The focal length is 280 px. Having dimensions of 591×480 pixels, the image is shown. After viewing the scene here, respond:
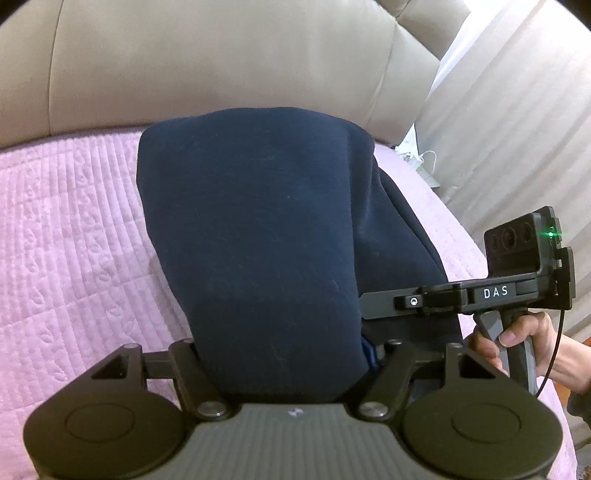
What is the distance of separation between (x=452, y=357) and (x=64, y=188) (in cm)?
33.6

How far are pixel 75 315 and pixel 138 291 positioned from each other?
58mm

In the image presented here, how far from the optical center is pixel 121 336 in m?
0.17

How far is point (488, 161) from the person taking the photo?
3.451 ft

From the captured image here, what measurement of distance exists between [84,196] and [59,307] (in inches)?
4.86

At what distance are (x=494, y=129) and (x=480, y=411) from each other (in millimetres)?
1474

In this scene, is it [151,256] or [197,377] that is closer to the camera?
[197,377]

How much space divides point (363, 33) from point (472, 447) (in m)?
0.58

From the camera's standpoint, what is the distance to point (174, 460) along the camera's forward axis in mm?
41

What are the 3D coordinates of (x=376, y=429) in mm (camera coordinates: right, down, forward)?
(18, 37, 52)

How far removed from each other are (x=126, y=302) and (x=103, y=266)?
40mm

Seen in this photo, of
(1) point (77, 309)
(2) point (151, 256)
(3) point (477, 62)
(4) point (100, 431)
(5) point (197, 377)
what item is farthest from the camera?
(3) point (477, 62)

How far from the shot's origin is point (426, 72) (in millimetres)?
558

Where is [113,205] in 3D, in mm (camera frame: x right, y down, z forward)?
(-181, -57, 232)

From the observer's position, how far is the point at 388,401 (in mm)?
61

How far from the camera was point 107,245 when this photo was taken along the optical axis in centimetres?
20.5

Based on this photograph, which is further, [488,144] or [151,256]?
[488,144]

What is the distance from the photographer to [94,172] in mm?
240

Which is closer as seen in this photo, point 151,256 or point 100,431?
point 100,431

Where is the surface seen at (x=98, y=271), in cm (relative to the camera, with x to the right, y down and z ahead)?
(-16.1, 0.7, 18.7)

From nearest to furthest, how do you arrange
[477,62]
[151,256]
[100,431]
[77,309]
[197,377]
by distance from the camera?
[100,431] → [197,377] → [77,309] → [151,256] → [477,62]

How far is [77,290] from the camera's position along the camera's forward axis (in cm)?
17.0

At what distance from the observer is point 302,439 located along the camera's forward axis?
0.05 metres
